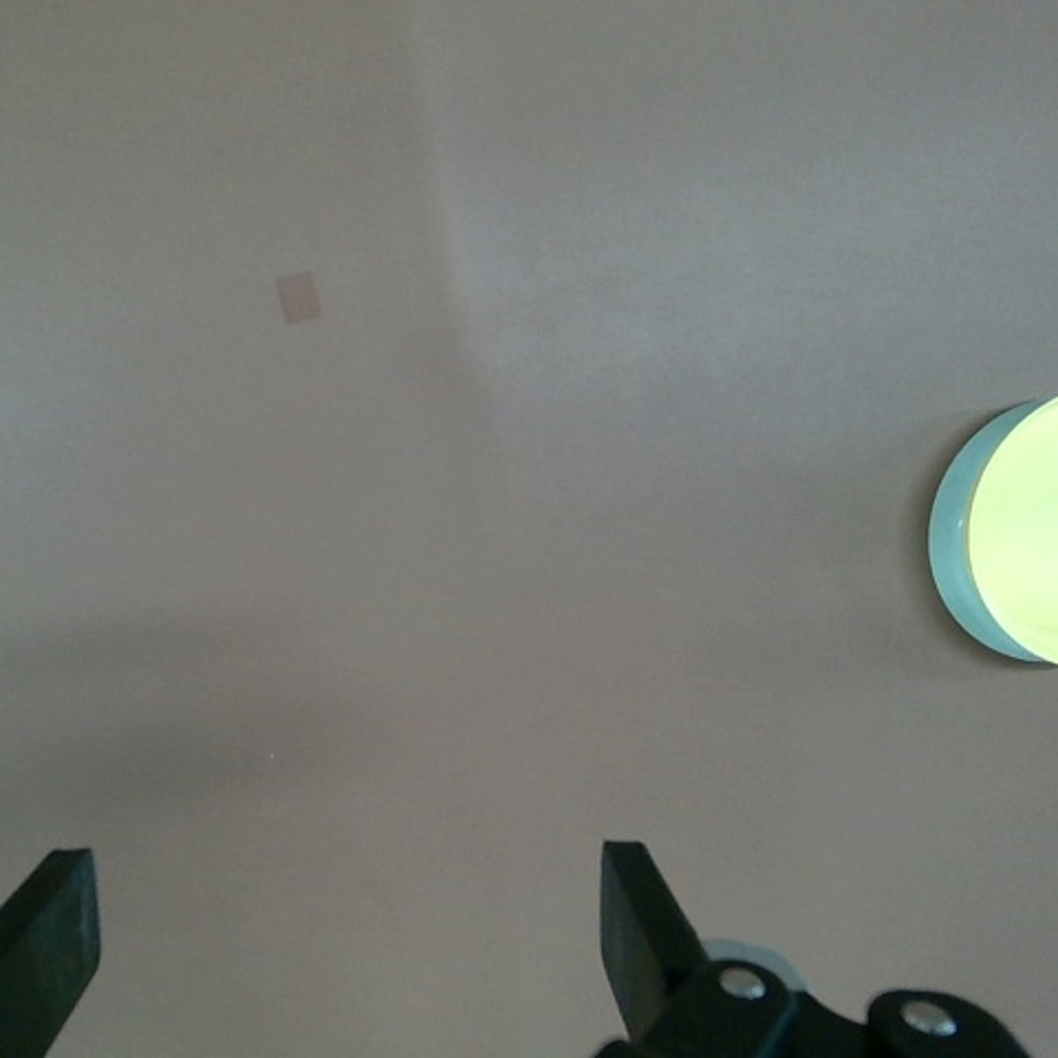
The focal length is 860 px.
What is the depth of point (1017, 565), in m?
0.57
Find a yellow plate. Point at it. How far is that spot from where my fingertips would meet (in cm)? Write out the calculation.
Where the fingertips would meet: at (352, 861), depth ~ 16.4 cm
Yellow plate: at (1043, 527), depth ~ 56.4 cm
Forward = object depth - fingertip depth = 56.4 - 16.4 = 40.0 cm
Right of the fingertips ~ 43.5 cm
Down from the fingertips ~ -6.9 cm
Total distance = sqrt(forward**2 + right**2 + down**2) = sqrt(40.0**2 + 43.5**2 + (-6.9)**2) = 59.5 cm
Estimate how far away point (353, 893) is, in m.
0.60
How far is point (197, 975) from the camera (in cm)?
60.3
